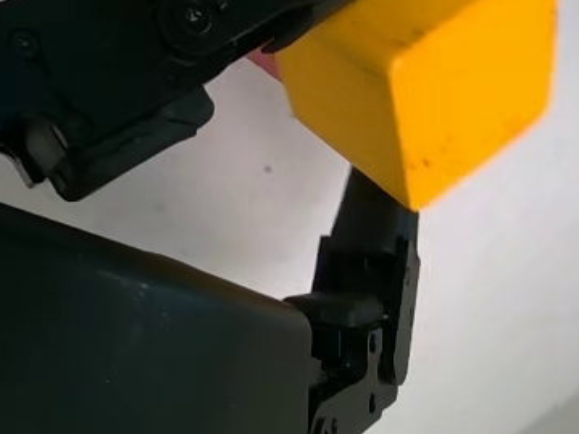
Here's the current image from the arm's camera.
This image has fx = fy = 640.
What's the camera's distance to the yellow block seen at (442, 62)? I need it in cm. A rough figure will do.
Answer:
about 13cm
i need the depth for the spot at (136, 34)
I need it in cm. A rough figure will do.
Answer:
about 8cm
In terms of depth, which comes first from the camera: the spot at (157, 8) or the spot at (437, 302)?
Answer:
the spot at (157, 8)
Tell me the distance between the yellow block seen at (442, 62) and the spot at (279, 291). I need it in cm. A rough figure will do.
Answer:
about 19cm
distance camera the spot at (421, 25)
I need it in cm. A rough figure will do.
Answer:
about 12cm
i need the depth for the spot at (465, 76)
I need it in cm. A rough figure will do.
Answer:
about 13cm
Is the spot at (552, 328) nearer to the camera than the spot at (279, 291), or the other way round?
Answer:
the spot at (279, 291)
